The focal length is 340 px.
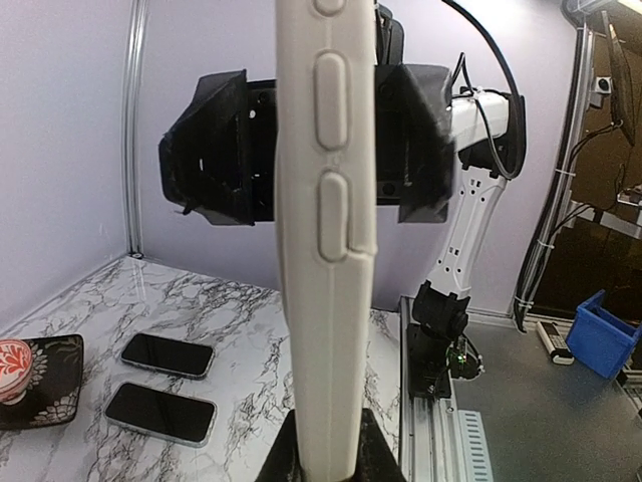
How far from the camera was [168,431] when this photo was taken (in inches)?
13.71

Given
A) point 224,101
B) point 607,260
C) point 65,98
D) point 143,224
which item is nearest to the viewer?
point 224,101

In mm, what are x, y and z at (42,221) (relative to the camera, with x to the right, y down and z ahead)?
(-590, -55, 529)

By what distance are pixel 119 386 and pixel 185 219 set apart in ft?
1.64

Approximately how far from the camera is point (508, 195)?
64.9 cm

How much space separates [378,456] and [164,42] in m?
0.90

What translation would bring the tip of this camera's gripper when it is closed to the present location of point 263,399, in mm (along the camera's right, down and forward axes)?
(-92, 161, 350)

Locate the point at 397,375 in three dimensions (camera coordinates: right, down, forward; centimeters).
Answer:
(11.5, 20.8, 52.1)

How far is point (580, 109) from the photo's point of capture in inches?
20.78

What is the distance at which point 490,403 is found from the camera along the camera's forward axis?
0.47 metres

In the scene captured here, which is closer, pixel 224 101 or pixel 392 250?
pixel 224 101

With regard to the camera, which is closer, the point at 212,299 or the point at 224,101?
the point at 224,101

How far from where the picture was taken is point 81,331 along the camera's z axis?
1.609 ft

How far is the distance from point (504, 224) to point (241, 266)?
626 mm

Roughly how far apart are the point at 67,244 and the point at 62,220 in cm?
5.8

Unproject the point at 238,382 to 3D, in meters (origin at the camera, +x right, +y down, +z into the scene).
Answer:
(-0.133, 0.200, 0.466)

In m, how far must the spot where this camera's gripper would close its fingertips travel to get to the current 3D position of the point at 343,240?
0.07

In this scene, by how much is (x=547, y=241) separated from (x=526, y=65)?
379 mm

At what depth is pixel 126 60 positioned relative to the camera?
65.9 cm

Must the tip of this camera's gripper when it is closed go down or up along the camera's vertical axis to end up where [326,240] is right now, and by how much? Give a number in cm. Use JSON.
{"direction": "up", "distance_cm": 5.4}

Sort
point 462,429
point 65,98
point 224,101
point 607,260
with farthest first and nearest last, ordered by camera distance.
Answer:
1. point 607,260
2. point 65,98
3. point 462,429
4. point 224,101

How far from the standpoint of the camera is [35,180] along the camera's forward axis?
49.2 centimetres

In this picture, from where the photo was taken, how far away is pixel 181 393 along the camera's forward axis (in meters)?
0.42

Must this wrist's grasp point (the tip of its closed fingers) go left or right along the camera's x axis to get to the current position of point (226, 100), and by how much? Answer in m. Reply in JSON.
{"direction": "left", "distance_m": 0.036}

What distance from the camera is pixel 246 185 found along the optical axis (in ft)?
0.46

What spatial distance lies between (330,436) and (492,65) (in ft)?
2.38
